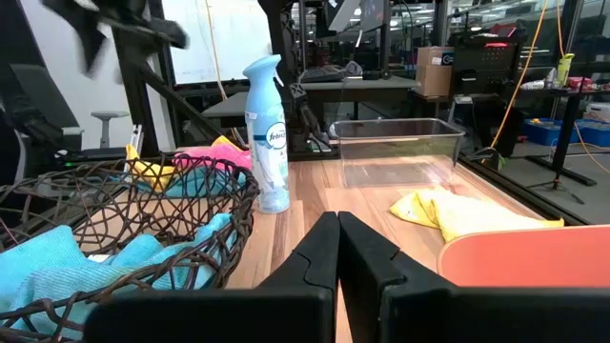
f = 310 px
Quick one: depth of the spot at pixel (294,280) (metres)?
0.062 m

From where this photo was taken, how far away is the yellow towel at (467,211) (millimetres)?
461 mm

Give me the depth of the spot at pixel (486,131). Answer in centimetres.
272.9 cm

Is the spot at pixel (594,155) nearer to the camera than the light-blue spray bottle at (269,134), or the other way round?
the light-blue spray bottle at (269,134)

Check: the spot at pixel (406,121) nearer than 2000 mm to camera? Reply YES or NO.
YES

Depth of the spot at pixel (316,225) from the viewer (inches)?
3.7 in

